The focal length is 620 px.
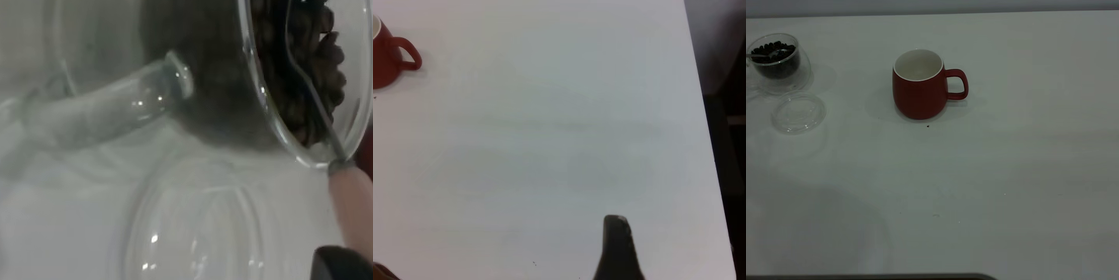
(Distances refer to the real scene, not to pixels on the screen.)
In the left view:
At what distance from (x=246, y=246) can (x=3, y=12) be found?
16.7 centimetres

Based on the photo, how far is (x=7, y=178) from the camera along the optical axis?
0.194 meters

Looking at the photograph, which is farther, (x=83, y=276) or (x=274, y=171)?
(x=274, y=171)

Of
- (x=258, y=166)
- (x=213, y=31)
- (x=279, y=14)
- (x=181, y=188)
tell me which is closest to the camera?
(x=213, y=31)

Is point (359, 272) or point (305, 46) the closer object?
point (359, 272)

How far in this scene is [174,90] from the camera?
18.4cm

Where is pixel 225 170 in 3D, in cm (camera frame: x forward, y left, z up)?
(29.2, -1.8, -1.4)

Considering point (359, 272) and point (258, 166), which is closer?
point (359, 272)

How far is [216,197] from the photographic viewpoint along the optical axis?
11.22 inches

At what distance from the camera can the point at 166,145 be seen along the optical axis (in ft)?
0.846

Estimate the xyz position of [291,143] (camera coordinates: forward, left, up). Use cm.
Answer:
(17.8, -3.0, -0.1)

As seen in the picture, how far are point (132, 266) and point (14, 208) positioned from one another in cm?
6.1

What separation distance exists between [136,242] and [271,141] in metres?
0.083

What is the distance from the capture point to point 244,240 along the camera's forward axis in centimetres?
30.2

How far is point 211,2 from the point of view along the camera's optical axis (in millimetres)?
171

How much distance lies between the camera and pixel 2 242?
0.626ft

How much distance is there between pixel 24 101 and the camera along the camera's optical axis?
0.201m

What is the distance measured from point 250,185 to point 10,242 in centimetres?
14.5

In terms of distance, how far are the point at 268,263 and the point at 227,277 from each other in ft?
0.128

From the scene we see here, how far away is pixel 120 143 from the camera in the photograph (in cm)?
23.6

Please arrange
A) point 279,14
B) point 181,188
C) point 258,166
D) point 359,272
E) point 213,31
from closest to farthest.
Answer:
point 359,272, point 213,31, point 279,14, point 181,188, point 258,166

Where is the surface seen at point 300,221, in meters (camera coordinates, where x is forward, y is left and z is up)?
(0.350, -0.063, -0.046)
